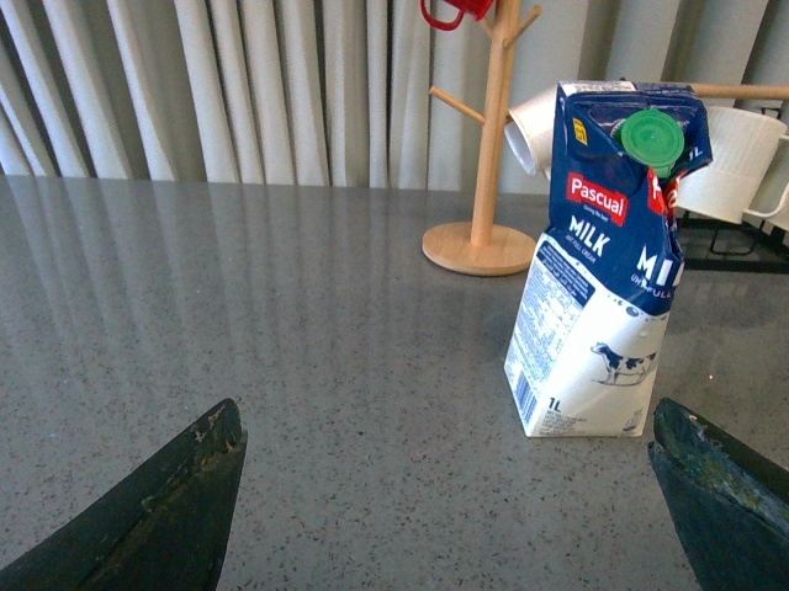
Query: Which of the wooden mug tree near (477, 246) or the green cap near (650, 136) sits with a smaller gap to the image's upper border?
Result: the green cap
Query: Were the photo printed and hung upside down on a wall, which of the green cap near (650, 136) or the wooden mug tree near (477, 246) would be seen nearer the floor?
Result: the green cap
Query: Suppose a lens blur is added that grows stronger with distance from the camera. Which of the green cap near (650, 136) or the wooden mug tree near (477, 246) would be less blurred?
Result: the green cap
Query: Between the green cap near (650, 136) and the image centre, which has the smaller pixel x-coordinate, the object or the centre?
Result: the centre
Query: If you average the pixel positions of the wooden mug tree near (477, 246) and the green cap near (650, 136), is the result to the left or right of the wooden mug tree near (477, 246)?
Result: right
